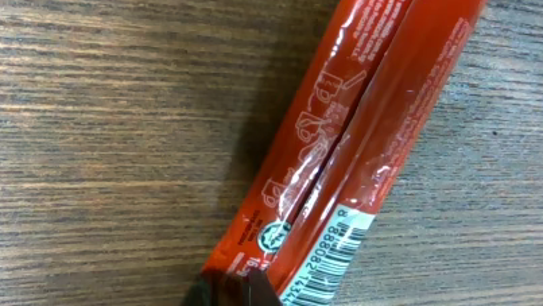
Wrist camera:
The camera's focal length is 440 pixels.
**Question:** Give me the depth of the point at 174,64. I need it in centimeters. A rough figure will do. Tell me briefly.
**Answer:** Maybe 8 cm.

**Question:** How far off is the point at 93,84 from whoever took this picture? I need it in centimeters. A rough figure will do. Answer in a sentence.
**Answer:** I'd estimate 8 cm.

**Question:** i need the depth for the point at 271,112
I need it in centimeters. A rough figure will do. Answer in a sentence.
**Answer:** It's roughly 9 cm from the lens.

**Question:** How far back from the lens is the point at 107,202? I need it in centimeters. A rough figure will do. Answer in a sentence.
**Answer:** I'd say 8 cm.

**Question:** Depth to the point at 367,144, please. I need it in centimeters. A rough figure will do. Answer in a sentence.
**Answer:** It's about 9 cm away.

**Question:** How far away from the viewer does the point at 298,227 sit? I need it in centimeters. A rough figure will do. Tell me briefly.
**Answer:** Maybe 9 cm.

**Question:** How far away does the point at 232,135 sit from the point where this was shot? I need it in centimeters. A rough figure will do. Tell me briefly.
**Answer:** Roughly 9 cm from the viewpoint.

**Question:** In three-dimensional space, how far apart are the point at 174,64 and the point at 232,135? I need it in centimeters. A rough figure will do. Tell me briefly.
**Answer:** Around 2 cm, point to point.

